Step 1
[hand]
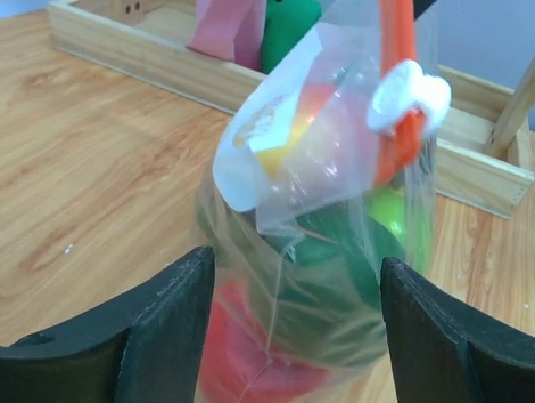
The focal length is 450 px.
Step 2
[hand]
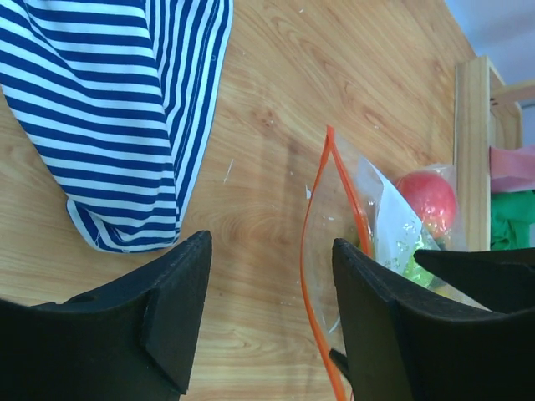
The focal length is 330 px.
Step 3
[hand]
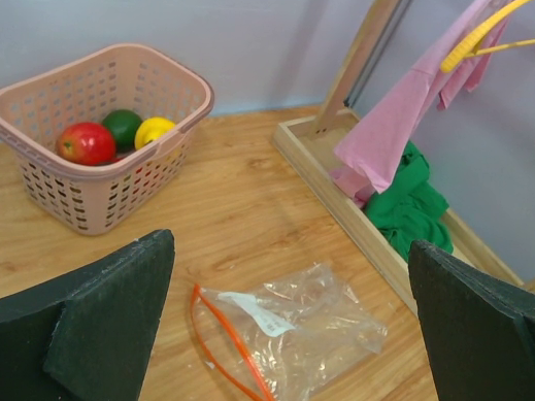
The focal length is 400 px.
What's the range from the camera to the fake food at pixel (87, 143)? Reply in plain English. The fake food at pixel (87, 143) sits about 637 millimetres away.
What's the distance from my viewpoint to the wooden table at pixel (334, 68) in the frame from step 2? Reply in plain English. Around 369 millimetres.
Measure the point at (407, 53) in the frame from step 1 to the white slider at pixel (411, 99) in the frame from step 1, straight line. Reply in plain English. Estimated: 23 millimetres.
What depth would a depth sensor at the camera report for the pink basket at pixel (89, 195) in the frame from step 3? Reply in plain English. Somewhere near 532 millimetres.
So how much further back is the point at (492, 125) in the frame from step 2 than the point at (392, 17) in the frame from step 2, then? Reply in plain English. My estimate is 246 millimetres.
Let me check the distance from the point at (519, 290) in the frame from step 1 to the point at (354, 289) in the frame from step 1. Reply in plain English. It comes to 306 millimetres.
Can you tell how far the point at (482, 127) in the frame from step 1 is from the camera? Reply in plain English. The point at (482, 127) in the frame from step 1 sits about 588 millimetres away.
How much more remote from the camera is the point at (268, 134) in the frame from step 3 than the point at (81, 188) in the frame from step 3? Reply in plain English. About 395 millimetres further away.
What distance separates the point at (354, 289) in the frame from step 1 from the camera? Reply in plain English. 140 millimetres, roughly.
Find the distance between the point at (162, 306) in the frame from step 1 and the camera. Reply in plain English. Close to 96 millimetres.
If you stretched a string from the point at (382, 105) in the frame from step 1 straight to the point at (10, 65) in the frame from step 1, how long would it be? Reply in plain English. Approximately 536 millimetres.
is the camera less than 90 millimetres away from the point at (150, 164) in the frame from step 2 no
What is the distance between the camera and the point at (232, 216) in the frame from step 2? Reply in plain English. I'd say 265 millimetres.
